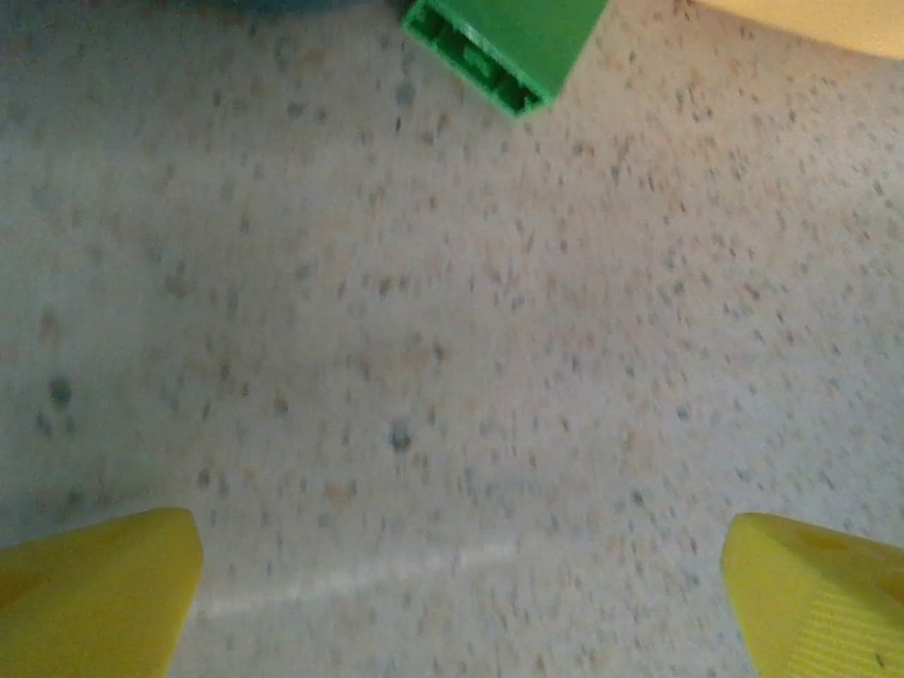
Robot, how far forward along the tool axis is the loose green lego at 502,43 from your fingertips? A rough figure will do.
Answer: ~5 centimeters
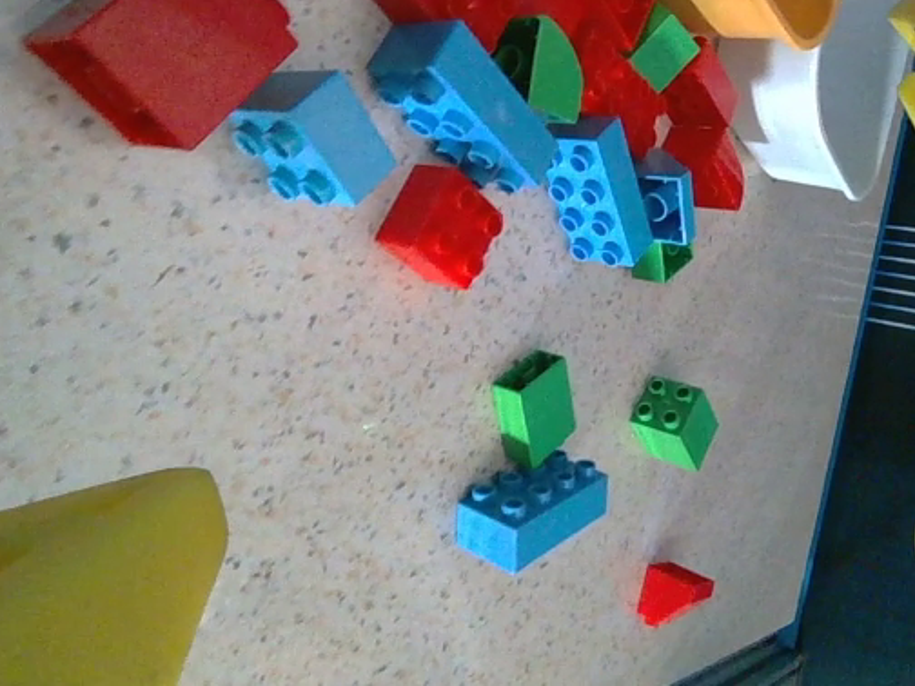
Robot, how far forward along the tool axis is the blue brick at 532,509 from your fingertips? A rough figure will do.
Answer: ~14 centimeters
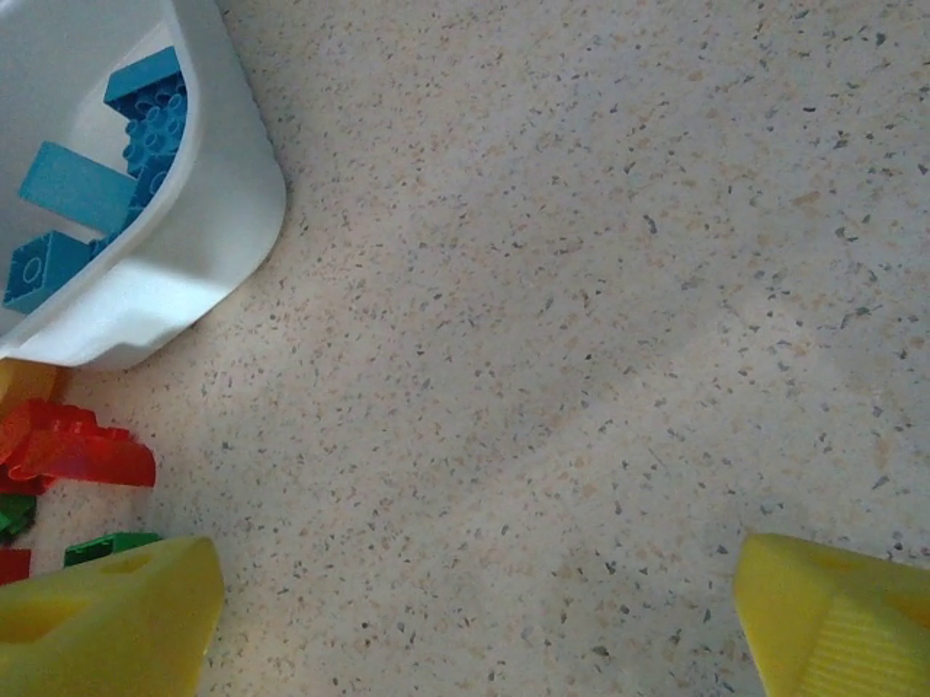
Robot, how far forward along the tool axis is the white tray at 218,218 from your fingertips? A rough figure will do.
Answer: ~16 centimeters
